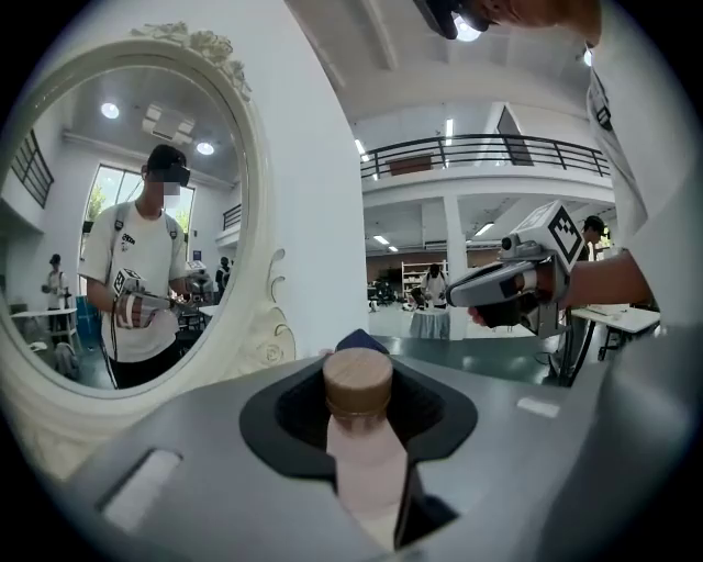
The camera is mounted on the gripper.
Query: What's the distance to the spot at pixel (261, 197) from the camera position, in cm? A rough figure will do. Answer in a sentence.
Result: Looking through the camera, the spot at pixel (261, 197) is about 30 centimeters away.
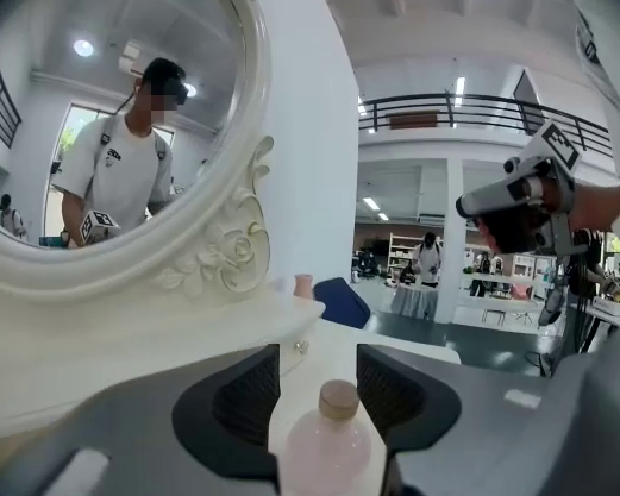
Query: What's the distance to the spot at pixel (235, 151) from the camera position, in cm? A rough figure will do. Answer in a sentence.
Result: Looking through the camera, the spot at pixel (235, 151) is about 28 centimeters away.
